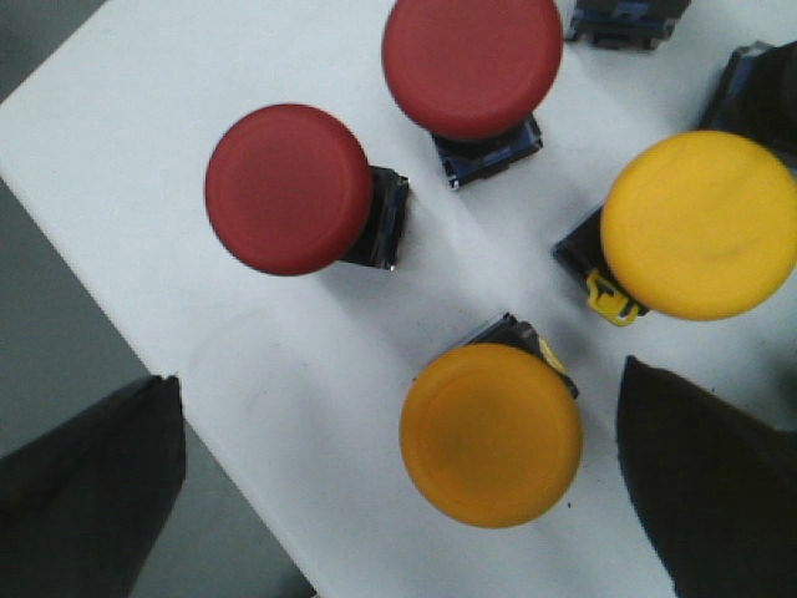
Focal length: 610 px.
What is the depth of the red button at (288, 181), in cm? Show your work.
True size ≈ 3.7 cm
Opposite edges: (288, 105), (288, 274)
Size in the image = 274 - 105 = 169 px
Depth = focal length × true size / size in the image = 610 × 3.7 / 169 = 13.4 cm
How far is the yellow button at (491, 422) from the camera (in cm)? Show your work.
True size ≈ 3.7 cm
Opposite edges: (491, 344), (491, 526)
Size in the image = 526 - 344 = 182 px
Depth = focal length × true size / size in the image = 610 × 3.7 / 182 = 12.4 cm
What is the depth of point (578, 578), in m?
0.193
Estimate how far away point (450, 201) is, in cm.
20.2
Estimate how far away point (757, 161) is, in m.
0.121
